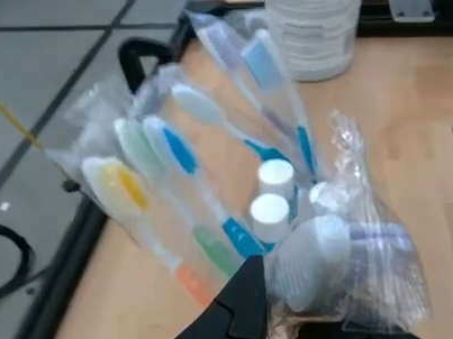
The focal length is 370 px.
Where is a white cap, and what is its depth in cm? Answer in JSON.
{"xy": [268, 207], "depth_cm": 21.2}
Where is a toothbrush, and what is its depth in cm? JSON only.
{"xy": [173, 155], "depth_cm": 15.3}
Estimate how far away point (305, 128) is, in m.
0.214
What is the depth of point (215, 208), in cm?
17.7
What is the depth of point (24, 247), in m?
1.290
